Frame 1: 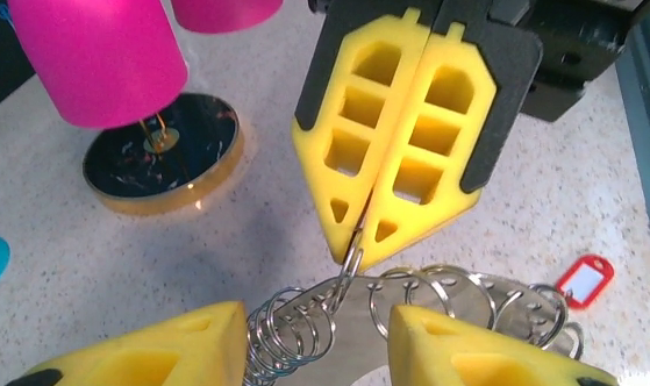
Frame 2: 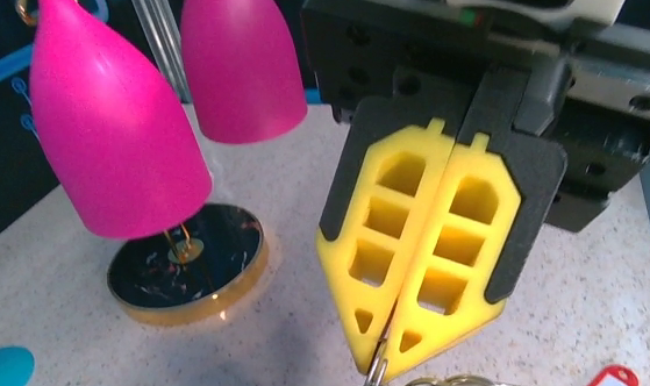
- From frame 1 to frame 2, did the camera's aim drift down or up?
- up
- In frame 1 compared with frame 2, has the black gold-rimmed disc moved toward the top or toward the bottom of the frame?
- toward the top
